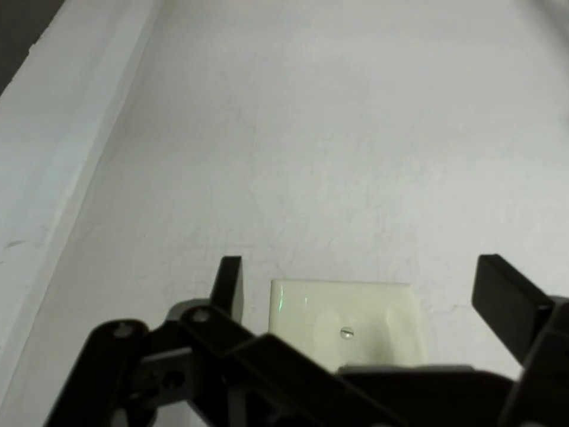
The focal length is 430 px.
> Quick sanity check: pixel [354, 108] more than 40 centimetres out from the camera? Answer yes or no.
no
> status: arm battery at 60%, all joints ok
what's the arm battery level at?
it's at 60%
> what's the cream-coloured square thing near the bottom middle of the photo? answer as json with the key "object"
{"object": "blank wall plate"}
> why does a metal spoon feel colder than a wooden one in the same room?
metal conducts heat away from your hand faster than wood does.
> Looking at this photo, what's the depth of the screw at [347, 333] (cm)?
About 22.4 centimetres.
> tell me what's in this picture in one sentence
a black gripper is open in front of a scuffed white surface with a cream cover plate fixed by a screw in its middle.
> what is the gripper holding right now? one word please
nothing
